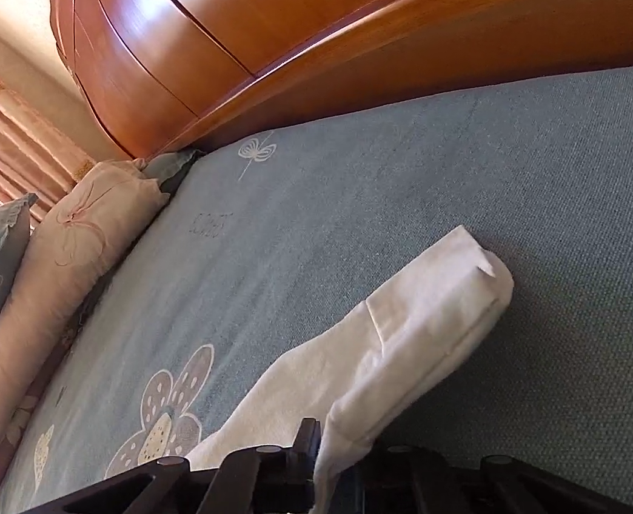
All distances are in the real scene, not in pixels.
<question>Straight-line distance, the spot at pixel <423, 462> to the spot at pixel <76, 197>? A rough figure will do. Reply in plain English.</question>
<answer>I'd say 35 inches.</answer>
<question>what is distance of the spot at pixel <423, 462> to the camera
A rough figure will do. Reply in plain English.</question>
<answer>Approximately 3 inches.</answer>
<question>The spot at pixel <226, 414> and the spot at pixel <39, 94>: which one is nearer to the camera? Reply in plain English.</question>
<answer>the spot at pixel <226, 414></answer>
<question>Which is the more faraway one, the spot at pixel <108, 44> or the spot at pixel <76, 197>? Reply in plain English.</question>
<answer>My answer is the spot at pixel <76, 197>.</answer>
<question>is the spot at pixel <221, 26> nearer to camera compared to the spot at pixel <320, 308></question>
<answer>No</answer>
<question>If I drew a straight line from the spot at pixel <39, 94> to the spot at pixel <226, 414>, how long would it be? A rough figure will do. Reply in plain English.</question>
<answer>Close to 94 inches.</answer>
